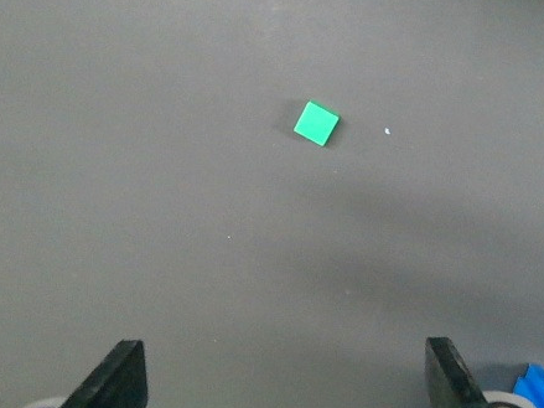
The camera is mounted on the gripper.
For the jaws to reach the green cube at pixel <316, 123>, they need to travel 0.9cm right, 10.1cm up and 36.5cm forward.
